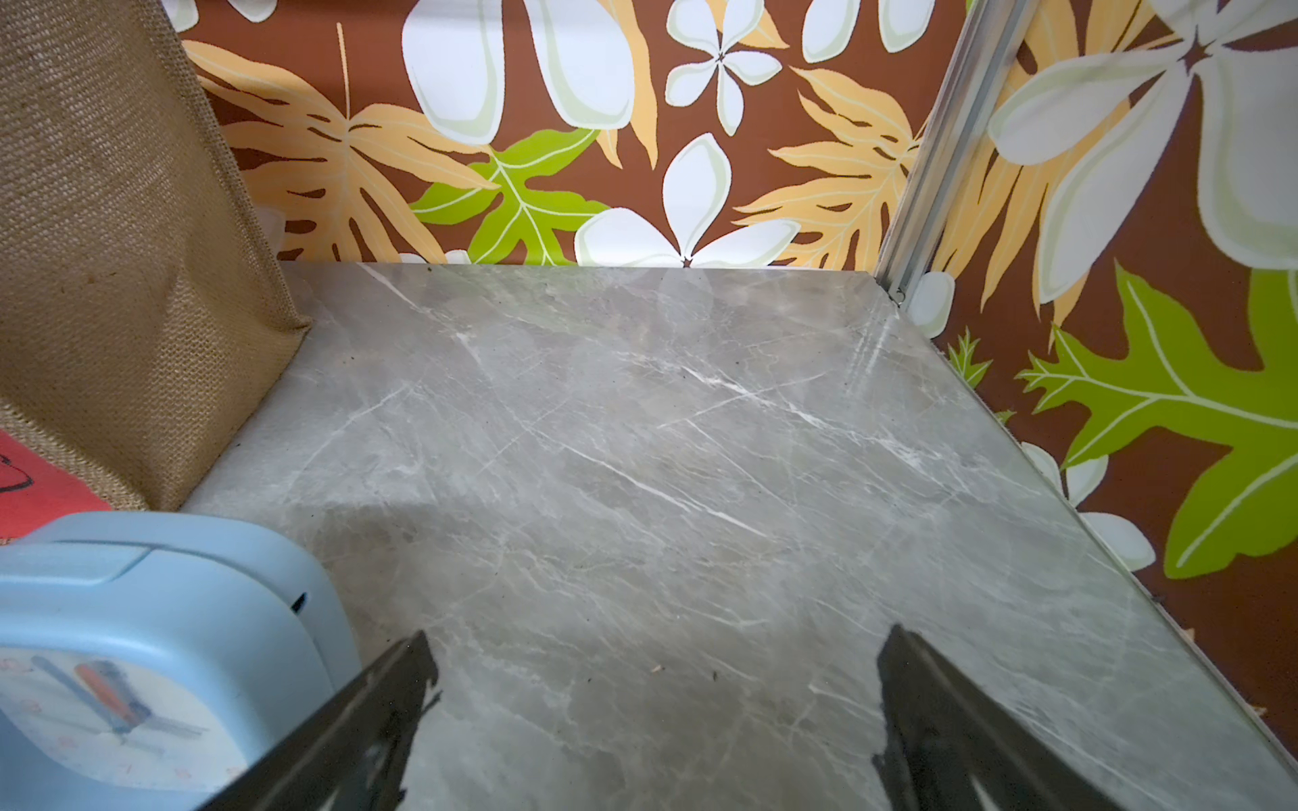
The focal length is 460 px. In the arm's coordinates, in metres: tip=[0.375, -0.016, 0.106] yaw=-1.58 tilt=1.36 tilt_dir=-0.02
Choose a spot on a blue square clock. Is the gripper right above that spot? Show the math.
Blue square clock: pixel (140, 633)
Spot straight below the gripper: (636, 800)
Gap right in the picture ≈ -0.111 m
Gap up in the picture ≈ 0.006 m
Picture right, in the arm's axes = (cos(yaw), sin(yaw)) = (cos(-1.58), sin(-1.58)) = (-0.009, -1.000)
Picture up, in the arm's axes = (-sin(yaw), cos(yaw)) = (1.000, -0.009)
Move = gap right × picture right + gap up × picture up = -0.111 × (-0.009, -1.000) + 0.006 × (1.000, -0.009) = (0.007, 0.111) m
Target = tip + move = (0.375, -0.016) + (0.007, 0.111) = (0.382, 0.095) m
Distance to move = √(0.007² + 0.111²) = 0.111 m
Lined up (within 0.02 m)? 0.111 ≥ 0.02, so no
